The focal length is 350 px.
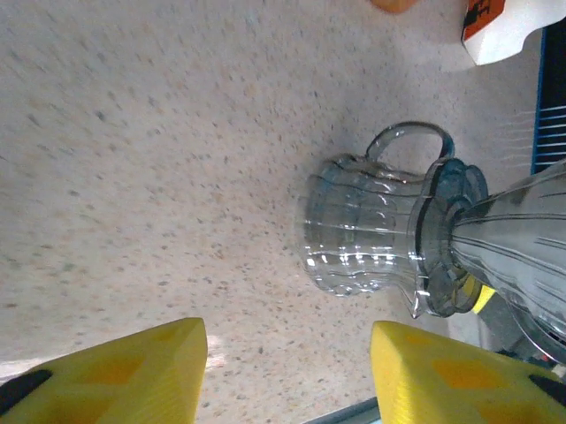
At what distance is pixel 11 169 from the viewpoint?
0.146m

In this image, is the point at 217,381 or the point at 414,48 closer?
the point at 217,381

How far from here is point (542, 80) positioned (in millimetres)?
688

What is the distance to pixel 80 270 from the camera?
16.5 cm

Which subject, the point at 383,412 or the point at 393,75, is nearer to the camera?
the point at 383,412

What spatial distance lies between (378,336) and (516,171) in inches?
24.90

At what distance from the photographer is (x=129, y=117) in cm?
17.7

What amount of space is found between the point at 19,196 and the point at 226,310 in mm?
127

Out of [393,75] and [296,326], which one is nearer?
[296,326]

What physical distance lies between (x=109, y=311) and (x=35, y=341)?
0.104 feet

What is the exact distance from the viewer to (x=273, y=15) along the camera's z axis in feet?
0.771

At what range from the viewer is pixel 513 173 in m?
0.575

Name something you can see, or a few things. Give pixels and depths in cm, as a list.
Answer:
- carafe (371,230): 20.8 cm
- ribbed dripper (517,239): 14.7 cm

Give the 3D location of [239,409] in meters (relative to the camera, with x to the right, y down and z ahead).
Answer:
(-0.029, 0.132, 0.227)

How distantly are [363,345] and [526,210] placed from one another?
0.212 meters

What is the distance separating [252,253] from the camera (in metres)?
0.231

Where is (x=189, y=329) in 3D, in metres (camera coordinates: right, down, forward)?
(-0.022, 0.028, 0.081)

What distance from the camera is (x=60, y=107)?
15.7cm
